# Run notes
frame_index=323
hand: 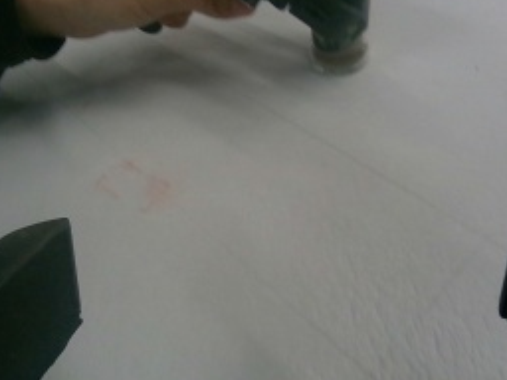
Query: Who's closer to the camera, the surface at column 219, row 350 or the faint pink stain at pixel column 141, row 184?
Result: It looks like the surface at column 219, row 350 is nearer.
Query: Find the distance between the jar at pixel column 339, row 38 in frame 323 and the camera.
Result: Estimated at 27.8 cm.
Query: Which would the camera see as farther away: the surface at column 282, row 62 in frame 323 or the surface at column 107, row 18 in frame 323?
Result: The surface at column 282, row 62 in frame 323 is the farther one.
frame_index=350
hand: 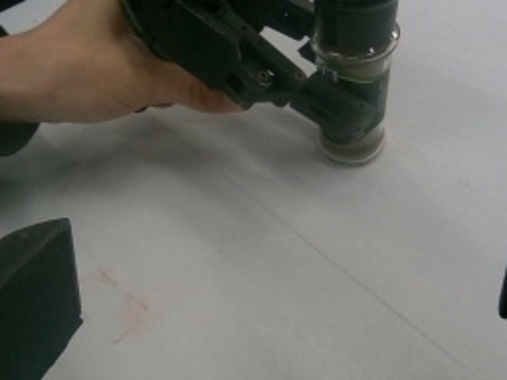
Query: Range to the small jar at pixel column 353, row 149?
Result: Maybe 25.0 cm.
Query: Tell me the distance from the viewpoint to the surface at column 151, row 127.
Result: Estimated at 30.7 cm.
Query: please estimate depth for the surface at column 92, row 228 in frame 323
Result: The camera is 25.0 cm from the surface at column 92, row 228 in frame 323.
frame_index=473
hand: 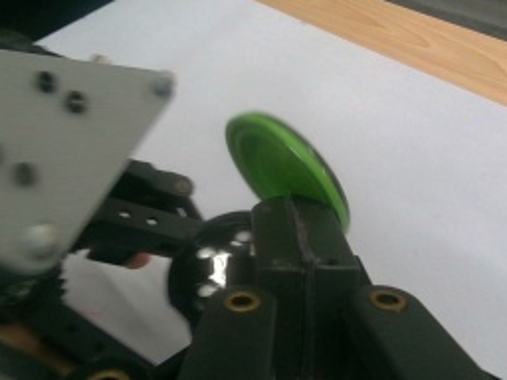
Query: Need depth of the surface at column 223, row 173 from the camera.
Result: Looks like 28.2 cm.
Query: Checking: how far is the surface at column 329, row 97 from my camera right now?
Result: The surface at column 329, row 97 sits about 31.4 cm away.
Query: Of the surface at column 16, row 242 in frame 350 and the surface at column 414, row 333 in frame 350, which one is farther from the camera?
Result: The surface at column 414, row 333 in frame 350 is farther.
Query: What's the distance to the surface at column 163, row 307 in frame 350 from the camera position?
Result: Looks like 22.0 cm.
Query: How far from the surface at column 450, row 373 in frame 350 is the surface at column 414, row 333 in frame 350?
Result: roughly 2.1 cm
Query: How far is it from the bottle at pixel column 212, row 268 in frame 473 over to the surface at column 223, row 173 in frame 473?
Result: ~16.9 cm
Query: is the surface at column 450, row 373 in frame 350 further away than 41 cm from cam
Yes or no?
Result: No
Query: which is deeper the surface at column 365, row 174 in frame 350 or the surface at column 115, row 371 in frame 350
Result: The surface at column 365, row 174 in frame 350 lies farther out.
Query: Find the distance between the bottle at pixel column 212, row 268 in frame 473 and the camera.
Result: The camera is 11.7 cm from the bottle at pixel column 212, row 268 in frame 473.
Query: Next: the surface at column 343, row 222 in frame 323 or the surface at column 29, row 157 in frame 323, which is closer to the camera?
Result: It's the surface at column 343, row 222 in frame 323.
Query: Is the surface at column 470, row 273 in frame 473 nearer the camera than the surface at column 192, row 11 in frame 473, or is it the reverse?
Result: The surface at column 470, row 273 in frame 473 is nearer the lens.
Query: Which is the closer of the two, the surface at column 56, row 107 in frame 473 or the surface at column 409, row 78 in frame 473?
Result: The surface at column 56, row 107 in frame 473, by the look of it.
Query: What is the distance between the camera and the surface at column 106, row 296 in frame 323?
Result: It's 22.2 cm away.
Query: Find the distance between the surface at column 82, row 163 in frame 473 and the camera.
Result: Its depth is about 7.3 cm.
